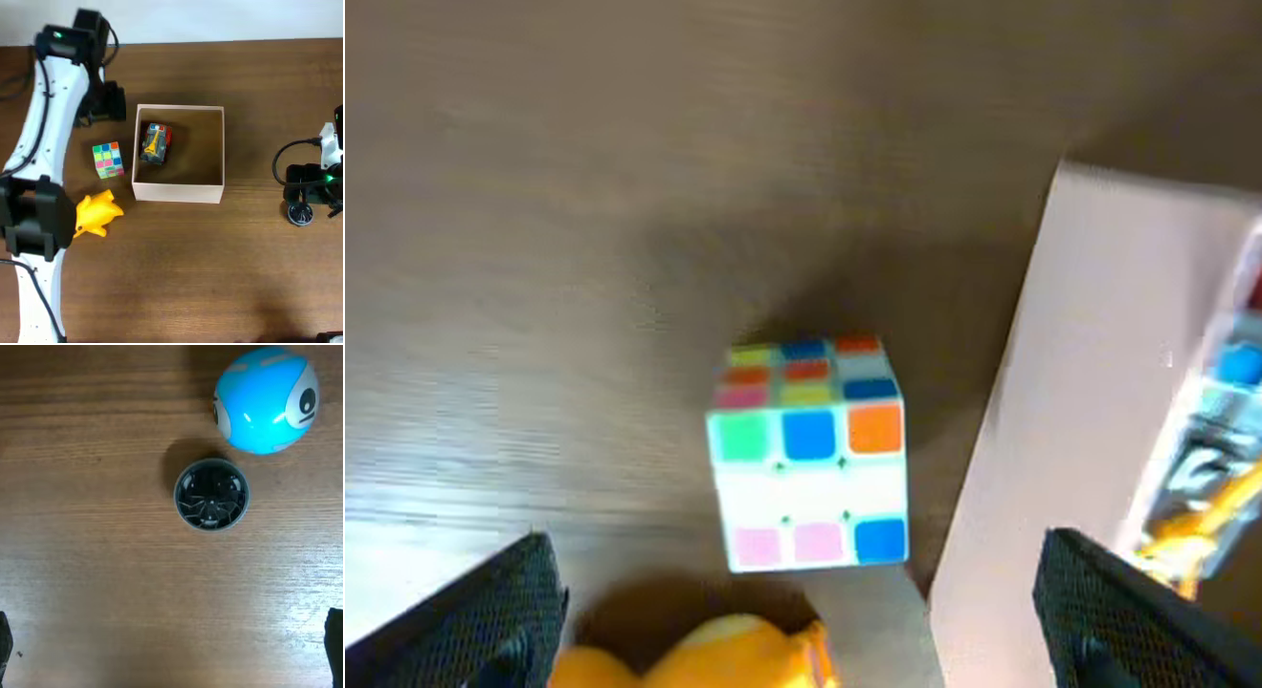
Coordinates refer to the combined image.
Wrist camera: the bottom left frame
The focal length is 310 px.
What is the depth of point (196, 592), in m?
0.264
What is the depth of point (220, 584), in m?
0.260
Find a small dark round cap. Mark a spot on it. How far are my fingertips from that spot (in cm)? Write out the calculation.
Where the fingertips would meet: at (158, 629), depth ≈ 9.5 cm
Small dark round cap: at (212, 495), depth ≈ 21.1 cm
Ahead = object depth - fingertip depth = 21.1 - 9.5 = 11.6 cm
Right of the fingertips ≈ 3.6 cm
Down from the fingertips ≈ -4.8 cm
Straight-line distance = √(ahead² + right² + down²) = √(11.6² + 3.6² + (-4.8)²) = 13.1 cm
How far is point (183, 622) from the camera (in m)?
0.274
